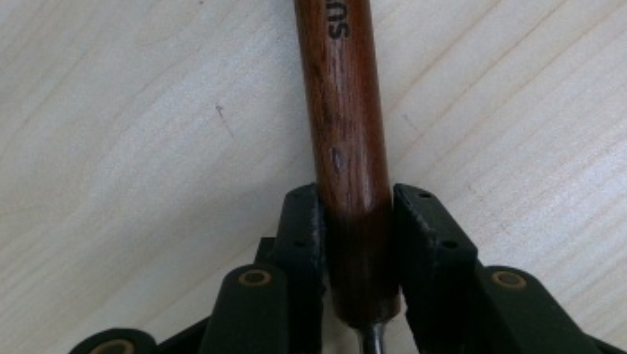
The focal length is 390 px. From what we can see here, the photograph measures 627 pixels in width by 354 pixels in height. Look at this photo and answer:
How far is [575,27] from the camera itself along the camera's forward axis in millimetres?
99

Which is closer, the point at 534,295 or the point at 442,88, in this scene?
the point at 534,295

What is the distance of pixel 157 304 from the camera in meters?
0.11

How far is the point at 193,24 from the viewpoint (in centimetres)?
10.5

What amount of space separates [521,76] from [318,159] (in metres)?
0.06

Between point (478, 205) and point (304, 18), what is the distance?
6.6 centimetres

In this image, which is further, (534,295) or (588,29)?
(588,29)

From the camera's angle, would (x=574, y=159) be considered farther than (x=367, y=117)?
Yes

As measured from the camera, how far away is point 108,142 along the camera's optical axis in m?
0.11

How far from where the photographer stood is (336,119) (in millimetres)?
80

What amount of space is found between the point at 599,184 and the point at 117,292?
0.450 ft

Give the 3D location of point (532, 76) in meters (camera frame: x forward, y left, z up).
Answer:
(0.101, -0.057, 0.026)

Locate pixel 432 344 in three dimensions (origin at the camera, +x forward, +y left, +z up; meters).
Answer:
(0.074, -0.023, -0.033)

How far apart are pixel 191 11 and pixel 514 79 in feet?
0.28

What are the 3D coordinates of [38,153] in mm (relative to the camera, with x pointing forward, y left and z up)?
(110, 76, 6)

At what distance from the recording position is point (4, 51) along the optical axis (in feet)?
0.35

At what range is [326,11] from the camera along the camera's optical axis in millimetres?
78

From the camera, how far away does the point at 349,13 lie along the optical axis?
0.255 feet

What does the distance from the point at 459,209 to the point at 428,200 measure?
0.03 metres

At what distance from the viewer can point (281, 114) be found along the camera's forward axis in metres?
0.10
